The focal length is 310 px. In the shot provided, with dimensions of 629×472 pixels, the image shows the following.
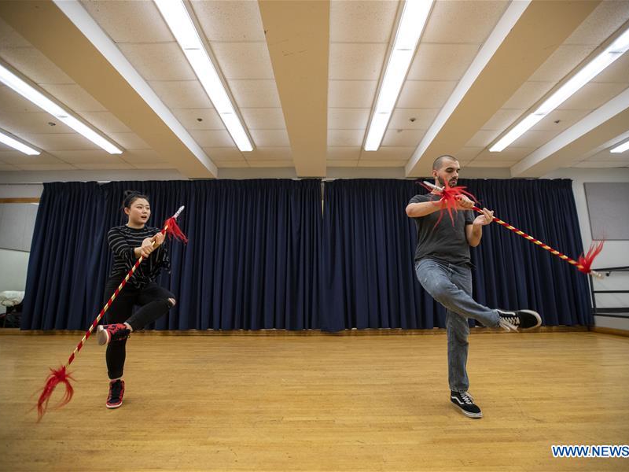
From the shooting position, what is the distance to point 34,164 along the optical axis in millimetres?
5910

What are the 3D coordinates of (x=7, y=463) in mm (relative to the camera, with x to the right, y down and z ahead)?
(-1295, 962, 1359)

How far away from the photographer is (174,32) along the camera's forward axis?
113 inches

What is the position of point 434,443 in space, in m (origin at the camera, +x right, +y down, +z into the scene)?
(0.57, 0.98, 1.47)

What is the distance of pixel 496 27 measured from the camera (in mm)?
2809

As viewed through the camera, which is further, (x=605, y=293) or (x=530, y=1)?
(x=605, y=293)

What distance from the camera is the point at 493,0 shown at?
2550 millimetres

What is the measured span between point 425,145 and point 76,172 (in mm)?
6504

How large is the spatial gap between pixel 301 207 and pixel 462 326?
14.3 ft

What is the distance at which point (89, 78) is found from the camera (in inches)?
124

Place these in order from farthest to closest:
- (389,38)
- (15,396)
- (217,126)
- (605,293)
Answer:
(605,293) → (217,126) → (389,38) → (15,396)

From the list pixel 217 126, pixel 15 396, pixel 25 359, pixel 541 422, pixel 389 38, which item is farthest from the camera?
pixel 217 126

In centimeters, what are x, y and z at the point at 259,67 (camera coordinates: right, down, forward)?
(-59, -181, 338)

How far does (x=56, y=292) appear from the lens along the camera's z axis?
5.68 meters

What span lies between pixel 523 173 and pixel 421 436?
230 inches

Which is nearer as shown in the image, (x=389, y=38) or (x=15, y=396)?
(x=15, y=396)

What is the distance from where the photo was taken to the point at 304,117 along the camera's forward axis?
151 inches

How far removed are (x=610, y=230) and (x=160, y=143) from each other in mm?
8018

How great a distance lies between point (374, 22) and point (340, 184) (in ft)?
11.0

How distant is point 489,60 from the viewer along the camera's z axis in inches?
114

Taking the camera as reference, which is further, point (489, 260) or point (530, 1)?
point (489, 260)

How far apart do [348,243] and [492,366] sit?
3.20 metres

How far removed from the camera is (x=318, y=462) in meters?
1.33
